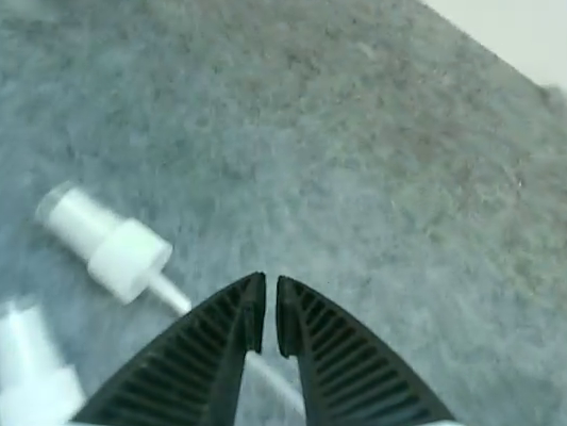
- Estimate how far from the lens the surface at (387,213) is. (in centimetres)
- 20.2 centimetres
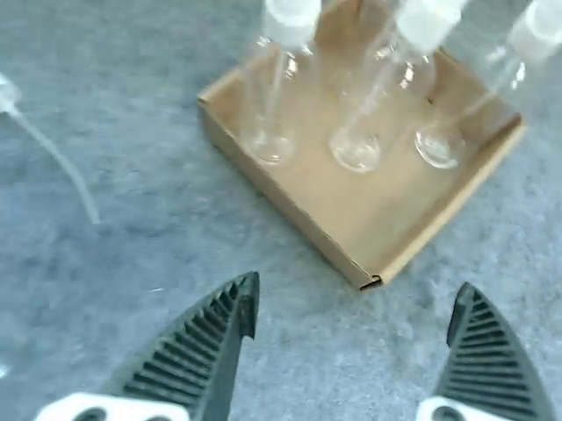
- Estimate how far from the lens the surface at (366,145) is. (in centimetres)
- 28.5 centimetres
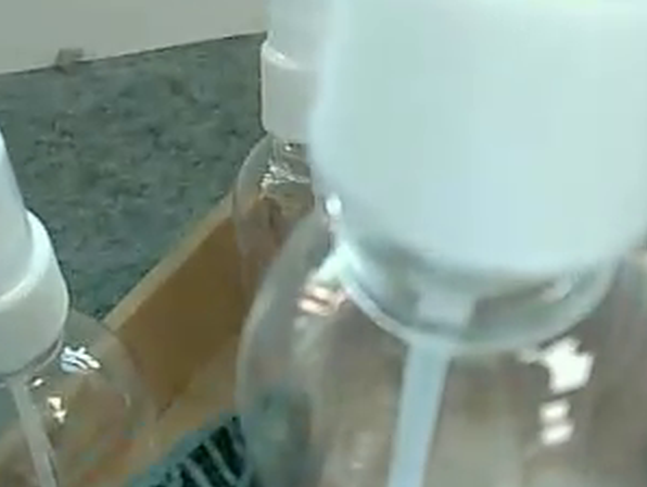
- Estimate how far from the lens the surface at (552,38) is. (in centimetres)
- 5.7 centimetres
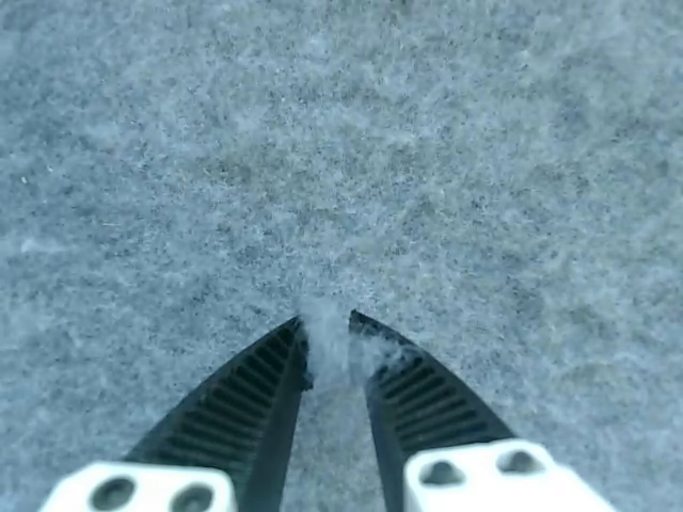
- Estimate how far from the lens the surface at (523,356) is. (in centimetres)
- 13.2 centimetres
